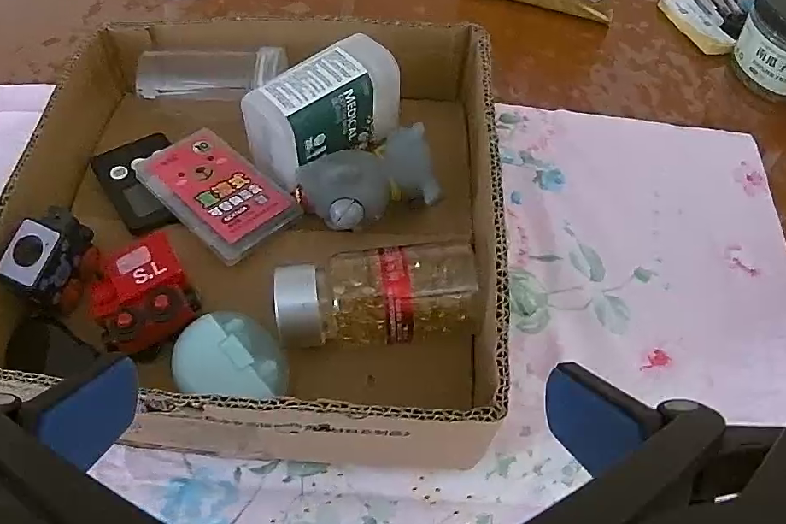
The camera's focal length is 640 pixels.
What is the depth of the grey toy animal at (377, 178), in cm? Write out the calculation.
Actual size ≈ 6.9 cm
Endpoints: (302, 202), (430, 162)
Apparent size = √((430 − 302)² + (202 − 162)²) = 134 px
Depth = focal length × actual size ÷ apparent size = 640 × 6.9 ÷ 134 = 33.0 cm
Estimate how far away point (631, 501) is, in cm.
6.3
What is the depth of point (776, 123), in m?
0.422
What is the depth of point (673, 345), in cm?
31.8
